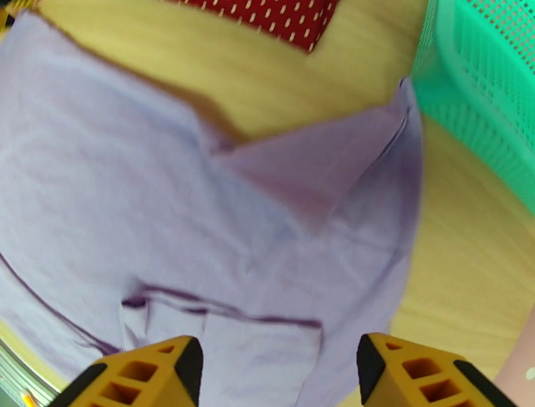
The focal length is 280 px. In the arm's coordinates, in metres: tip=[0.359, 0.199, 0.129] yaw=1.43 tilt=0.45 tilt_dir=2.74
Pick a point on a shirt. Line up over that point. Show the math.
Shirt: pixel (149, 229)
Spot straight below the gripper: (258, 269)
Gap right in the image ≈ -0.083 m
Gap up in the image ≈ 0.030 m
Image right, in the arm's axes = (cos(yaw), sin(yaw)) = (cos(1.43), sin(1.43)) = (0.140, 0.990)
Image up, in the arm's axes = (-sin(yaw), cos(yaw)) = (-0.990, 0.140)
Move = gap right × image right + gap up × image up = -0.083 × (0.140, 0.990) + 0.030 × (-0.990, 0.140) = (-0.041, -0.078) m
New position = tip + move = (0.359, 0.199) + (-0.041, -0.078) = (0.318, 0.121) m
Distance to move = √((-0.041)² + (-0.078)²) = 0.088 m
Lined up before the move (within 0.02 m)? 0.088 ≥ 0.02, so no
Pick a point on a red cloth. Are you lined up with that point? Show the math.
Red cloth: pixel (296, 21)
Spot straight below the gripper: (258, 269)
Gap right in the image ≈ 0.030 m
Gap up in the image ≈ 0.197 m
Image right, in the arm's axes = (cos(yaw), sin(yaw)) = (cos(1.43), sin(1.43)) = (0.140, 0.990)
Image up, in the arm's axes = (-sin(yaw), cos(yaw)) = (-0.990, 0.140)
Move = gap right × image right + gap up × image up = 0.030 × (0.140, 0.990) + 0.197 × (-0.990, 0.140) = (-0.191, 0.057) m
New position = tip + move = (0.359, 0.199) + (-0.191, 0.057) = (0.168, 0.256) m
Distance to move = √((-0.191)² + 0.057²) = 0.199 m
Lined up (within 0.02 m)? 0.199 ≥ 0.02, so no
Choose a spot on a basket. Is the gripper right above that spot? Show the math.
Basket: pixel (474, 62)
Spot straight below the gripper: (258, 269)
Gap right in the image ≈ 0.237 m
Gap up in the image ≈ 0.207 m
Image right, in the arm's axes = (cos(yaw), sin(yaw)) = (cos(1.43), sin(1.43)) = (0.140, 0.990)
Image up, in the arm's axes = (-sin(yaw), cos(yaw)) = (-0.990, 0.140)
Move = gap right × image right + gap up × image up = 0.237 × (0.140, 0.990) + 0.207 × (-0.990, 0.140) = (-0.172, 0.264) m
New position = tip + move = (0.359, 0.199) + (-0.172, 0.264) = (0.187, 0.463) m
Distance to move = √((-0.172)² + 0.264²) = 0.315 m
Lined up (within 0.02 m)? 0.315 ≥ 0.02, so no
